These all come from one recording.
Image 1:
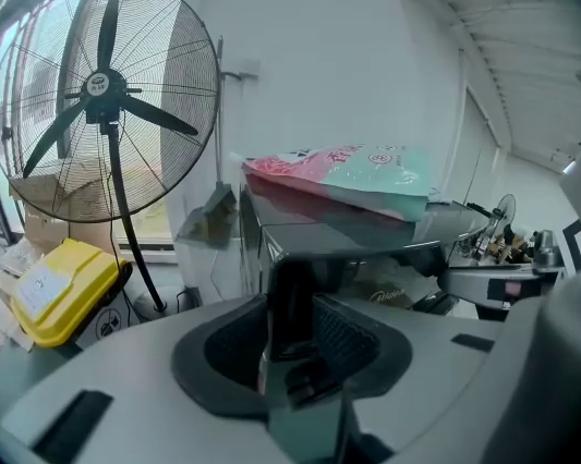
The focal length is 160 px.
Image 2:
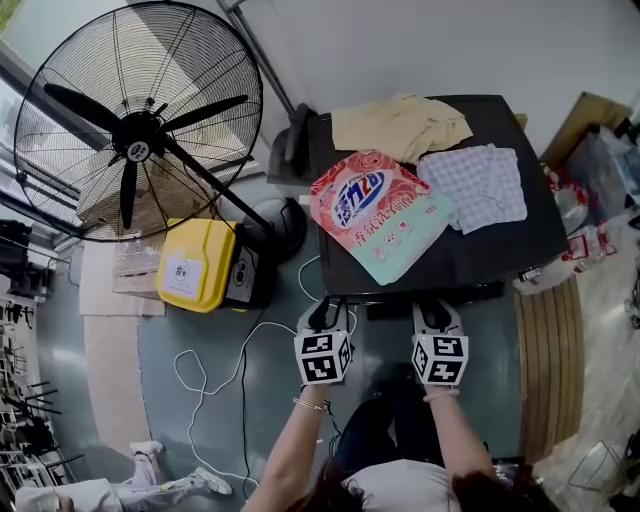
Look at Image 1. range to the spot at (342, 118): 72 centimetres.
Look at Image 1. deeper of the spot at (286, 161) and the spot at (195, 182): The spot at (195, 182).
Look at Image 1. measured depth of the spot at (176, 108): 39 centimetres.
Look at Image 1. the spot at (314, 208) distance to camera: 15 centimetres.
